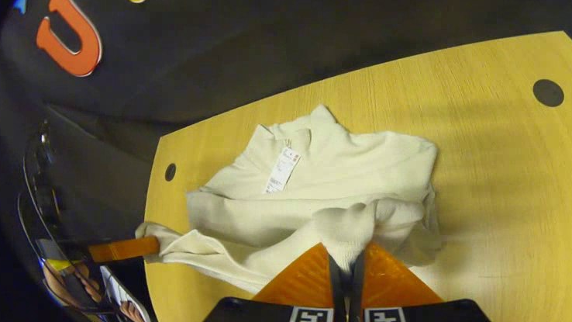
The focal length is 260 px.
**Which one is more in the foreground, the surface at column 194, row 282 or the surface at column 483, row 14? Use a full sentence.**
Checking the surface at column 194, row 282 against the surface at column 483, row 14, the one with less depth is the surface at column 483, row 14.

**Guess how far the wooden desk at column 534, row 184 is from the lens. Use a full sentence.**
The camera is separated from the wooden desk at column 534, row 184 by 20.4 centimetres.

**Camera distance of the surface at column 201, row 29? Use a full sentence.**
Judging by eye, the surface at column 201, row 29 is 31.2 centimetres from the camera.

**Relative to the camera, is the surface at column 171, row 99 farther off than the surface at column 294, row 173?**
yes

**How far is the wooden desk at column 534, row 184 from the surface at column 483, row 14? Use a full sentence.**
The segment joining the wooden desk at column 534, row 184 and the surface at column 483, row 14 has a length of 29.2 centimetres.

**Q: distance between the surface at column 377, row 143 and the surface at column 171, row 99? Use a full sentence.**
The surface at column 377, row 143 and the surface at column 171, row 99 sit about 43.8 centimetres from each other.

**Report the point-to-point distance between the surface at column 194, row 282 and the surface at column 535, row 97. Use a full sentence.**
The distance separating the surface at column 194, row 282 and the surface at column 535, row 97 is roughly 77.8 centimetres.

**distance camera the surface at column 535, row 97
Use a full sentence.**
The camera is separated from the surface at column 535, row 97 by 22.7 centimetres.

